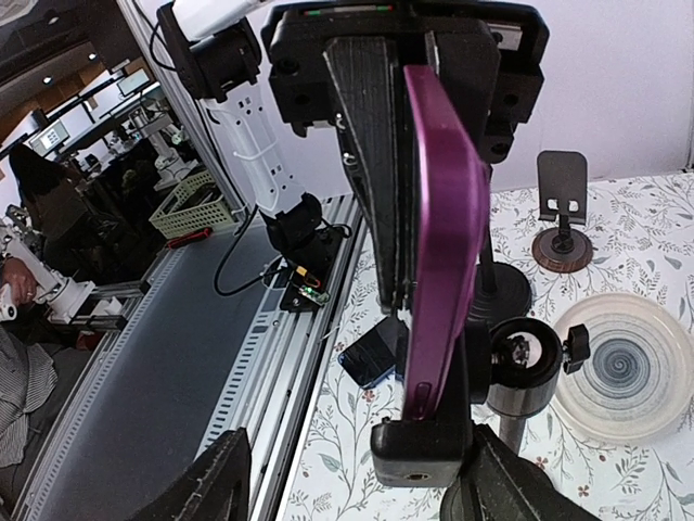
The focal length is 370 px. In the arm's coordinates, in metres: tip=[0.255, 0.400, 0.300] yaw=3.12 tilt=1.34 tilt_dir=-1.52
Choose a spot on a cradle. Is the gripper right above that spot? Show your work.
Cradle: at (423, 445)
Going straight down, the gripper lands: below the picture
Offset right in the picture ≈ 0.020 m
Offset up in the picture ≈ -0.007 m, after correcting for the viewing angle (in raw pixels, the point is above the landing spot)
Picture right, in the arm's axes = (cos(yaw), sin(yaw)) = (cos(3.12), sin(3.12)) = (-1.000, 0.022)
Picture up, in the arm's axes = (-sin(yaw), cos(yaw)) = (-0.022, -1.000)
Move = offset right × picture right + offset up × picture up = 0.020 × (-1.000, 0.022) + (-0.007) × (-0.022, -1.000) = (-0.020, 0.007) m
New position = tip + move = (0.255, 0.400) + (-0.020, 0.007) = (0.235, 0.407) m
Distance to move = √((-0.020)² + 0.007²) = 0.021 m
Lined up (within 0.02 m)? 0.021 ≥ 0.02, so no
